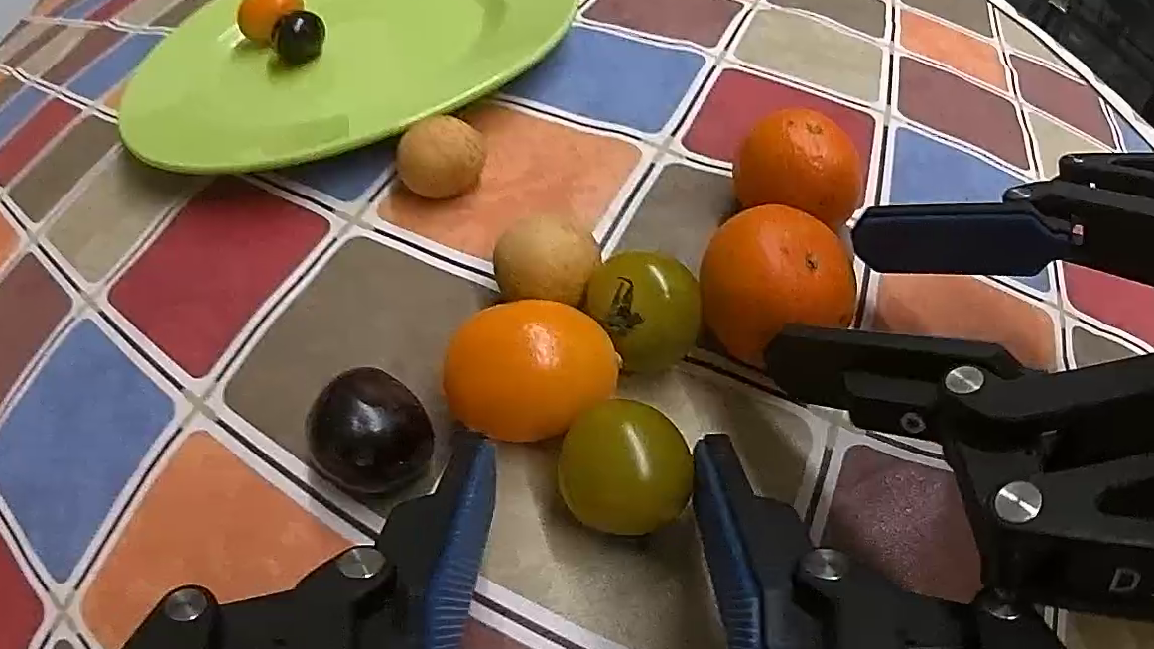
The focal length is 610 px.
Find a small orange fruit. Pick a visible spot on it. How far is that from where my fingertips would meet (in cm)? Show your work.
Where the fingertips would meet: at (591, 453), depth ≈ 13.1 cm
Small orange fruit: at (525, 365), depth ≈ 12.3 cm
Forward = object depth − fingertip depth = 12.3 − 13.1 = -0.8 cm
Right of the fingertips ≈ -1.3 cm
Down from the fingertips ≈ -2.0 cm
Total distance = √(forward² + right² + down²) = √((-0.8)² + (-1.3)² + (-2.0)²) = 2.5 cm
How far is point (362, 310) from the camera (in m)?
0.16
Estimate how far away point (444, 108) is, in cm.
19.0
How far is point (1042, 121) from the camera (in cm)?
24.4
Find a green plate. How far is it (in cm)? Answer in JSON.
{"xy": [431, 20], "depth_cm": 26.4}
